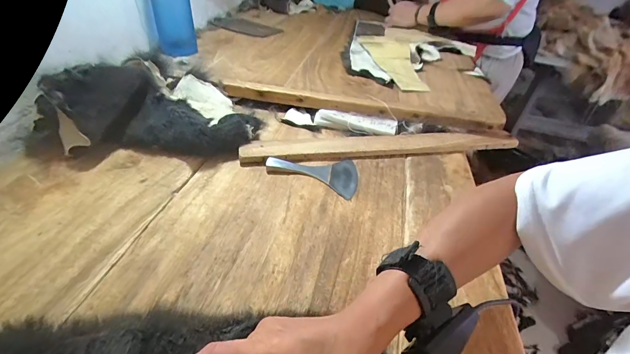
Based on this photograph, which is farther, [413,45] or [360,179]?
[413,45]

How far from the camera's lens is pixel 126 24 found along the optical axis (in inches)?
25.47

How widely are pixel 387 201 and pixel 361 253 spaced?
105mm

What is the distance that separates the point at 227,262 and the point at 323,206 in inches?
5.64

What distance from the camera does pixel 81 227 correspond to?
387 millimetres

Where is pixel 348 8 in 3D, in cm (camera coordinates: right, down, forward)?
(12.4, -62.0, 116.9)

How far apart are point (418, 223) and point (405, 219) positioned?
0.017 metres

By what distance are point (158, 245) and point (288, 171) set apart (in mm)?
200

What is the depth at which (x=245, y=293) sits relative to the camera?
0.327m

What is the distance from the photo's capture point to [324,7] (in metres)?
1.196

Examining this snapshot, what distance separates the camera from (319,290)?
0.333 meters

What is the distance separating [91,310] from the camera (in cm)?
31.0

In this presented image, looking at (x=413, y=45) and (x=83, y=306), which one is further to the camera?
(x=413, y=45)

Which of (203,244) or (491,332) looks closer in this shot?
(491,332)

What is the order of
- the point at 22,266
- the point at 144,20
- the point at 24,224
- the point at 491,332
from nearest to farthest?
the point at 491,332, the point at 22,266, the point at 24,224, the point at 144,20

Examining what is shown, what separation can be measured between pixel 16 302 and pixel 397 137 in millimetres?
541

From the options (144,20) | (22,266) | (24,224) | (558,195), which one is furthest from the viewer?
(144,20)

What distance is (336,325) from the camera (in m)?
0.221

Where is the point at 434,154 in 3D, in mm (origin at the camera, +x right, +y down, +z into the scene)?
(205, -39, 548)

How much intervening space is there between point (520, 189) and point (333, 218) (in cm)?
21.3

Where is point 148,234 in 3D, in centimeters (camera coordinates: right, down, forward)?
(-20.0, 7.0, 38.5)

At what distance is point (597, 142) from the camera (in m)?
1.984

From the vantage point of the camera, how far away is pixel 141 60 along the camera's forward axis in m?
0.569
